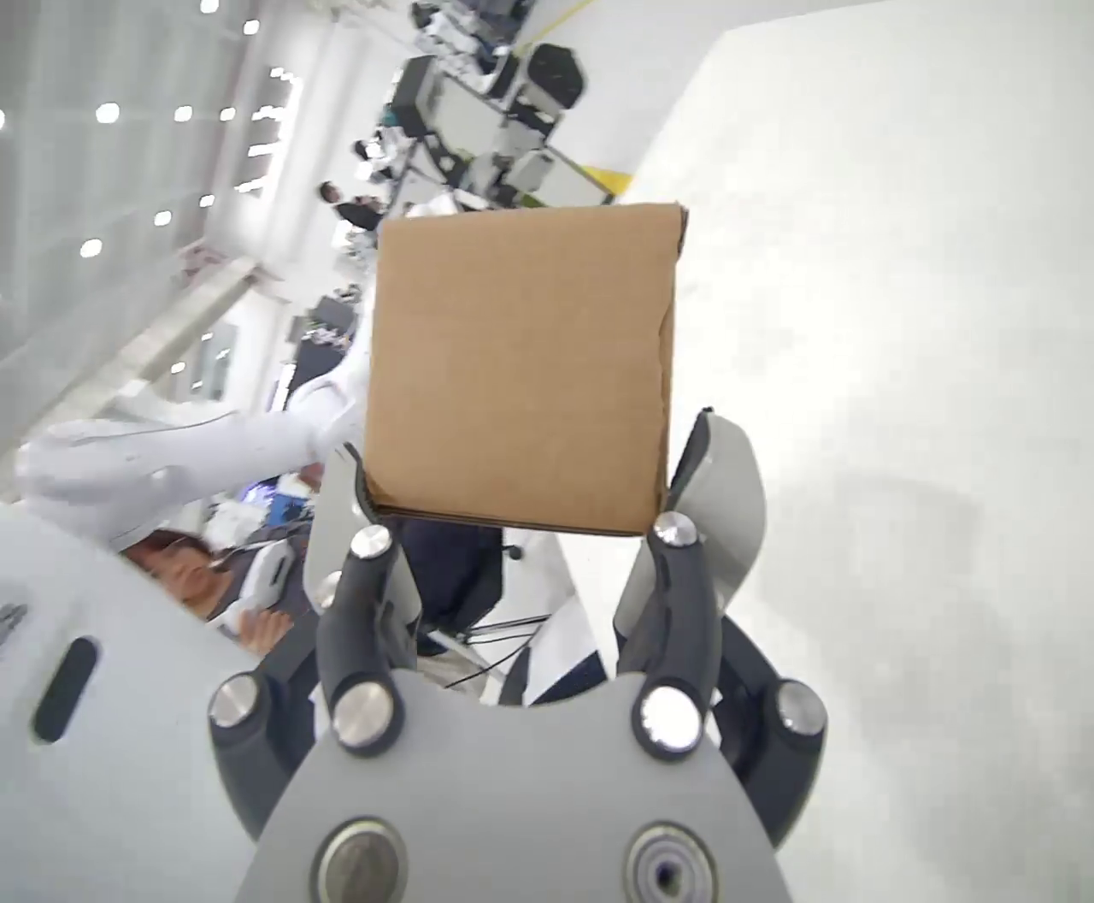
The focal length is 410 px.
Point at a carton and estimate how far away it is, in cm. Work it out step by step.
Pixel: (520, 358)
Edges: (511, 526), (534, 210)
Apparent size = sqrt((534 - 511)^2 + (526 - 210)^2) = 317 px
Real size: about 7.9 cm
Distance from the camera = focal length * real size / apparent size = 410 * 7.9 / 317 = 10.2 cm
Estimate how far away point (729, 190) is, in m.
0.41
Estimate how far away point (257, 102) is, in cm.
555.3
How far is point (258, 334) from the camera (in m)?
5.82
